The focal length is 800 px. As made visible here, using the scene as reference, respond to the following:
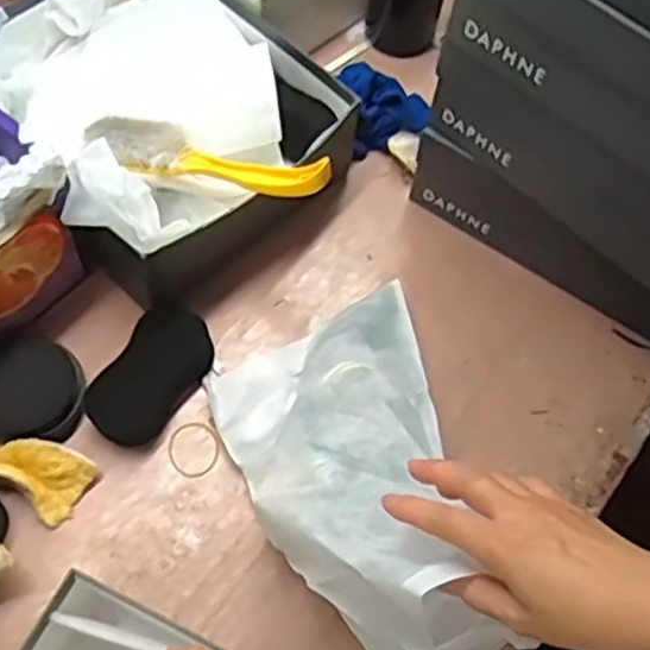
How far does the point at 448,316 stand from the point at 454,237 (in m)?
0.088

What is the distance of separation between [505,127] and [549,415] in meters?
0.243

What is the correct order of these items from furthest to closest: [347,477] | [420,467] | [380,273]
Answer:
[380,273] → [347,477] → [420,467]

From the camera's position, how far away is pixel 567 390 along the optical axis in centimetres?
71.0

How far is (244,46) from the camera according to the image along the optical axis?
2.615 ft

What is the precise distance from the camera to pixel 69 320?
696 millimetres

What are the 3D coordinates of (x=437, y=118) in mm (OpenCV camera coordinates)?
(96, -176, 711)

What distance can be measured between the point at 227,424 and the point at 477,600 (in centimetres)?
27.9

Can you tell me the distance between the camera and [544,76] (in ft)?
1.944

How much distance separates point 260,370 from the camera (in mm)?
679

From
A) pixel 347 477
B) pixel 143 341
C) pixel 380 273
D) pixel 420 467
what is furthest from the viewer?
pixel 380 273

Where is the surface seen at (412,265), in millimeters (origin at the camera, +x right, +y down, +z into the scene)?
(82, -54, 759)

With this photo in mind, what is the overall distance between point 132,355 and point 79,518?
0.146 meters

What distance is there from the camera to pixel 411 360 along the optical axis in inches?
25.58

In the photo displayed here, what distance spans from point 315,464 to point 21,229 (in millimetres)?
285

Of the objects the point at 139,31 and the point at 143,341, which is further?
the point at 139,31

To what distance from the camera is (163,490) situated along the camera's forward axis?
63.8 centimetres

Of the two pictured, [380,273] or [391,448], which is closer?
[391,448]

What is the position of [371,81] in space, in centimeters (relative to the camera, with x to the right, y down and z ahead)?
(4.4, -23.5, 80.3)

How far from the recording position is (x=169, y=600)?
0.588 m

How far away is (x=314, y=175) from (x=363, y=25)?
327 millimetres

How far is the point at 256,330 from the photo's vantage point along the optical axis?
0.724 metres

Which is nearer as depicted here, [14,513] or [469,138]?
[14,513]
